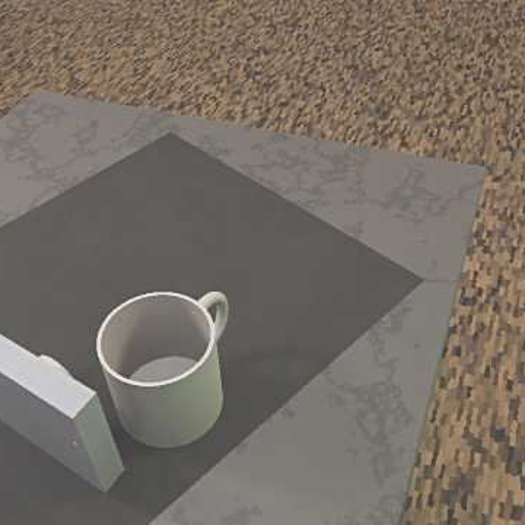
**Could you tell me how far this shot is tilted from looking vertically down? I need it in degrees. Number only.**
45

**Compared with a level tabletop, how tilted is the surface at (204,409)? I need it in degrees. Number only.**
90

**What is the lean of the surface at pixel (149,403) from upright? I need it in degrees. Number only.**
0

